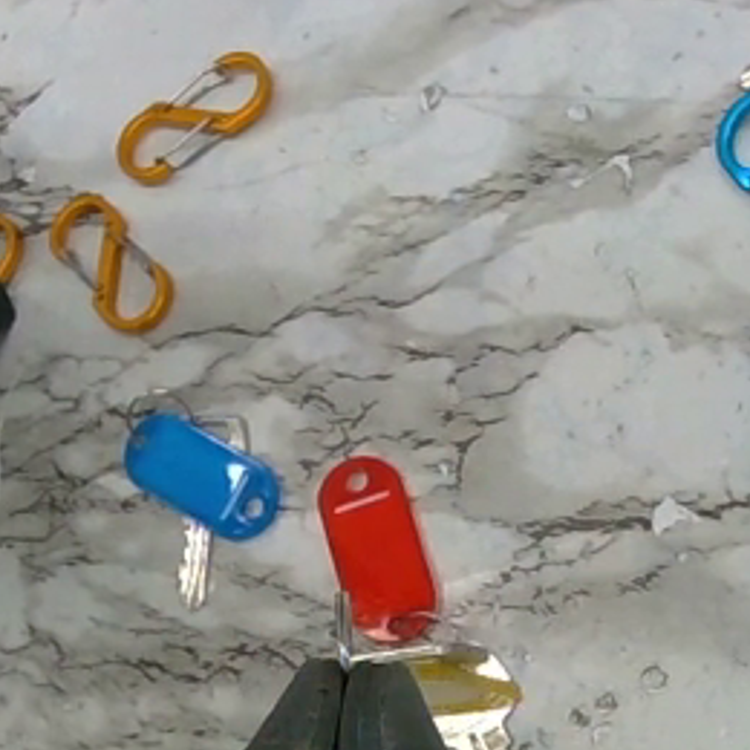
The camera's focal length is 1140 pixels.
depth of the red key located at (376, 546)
278 millimetres
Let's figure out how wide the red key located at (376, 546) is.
23 millimetres
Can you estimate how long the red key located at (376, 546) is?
49 millimetres
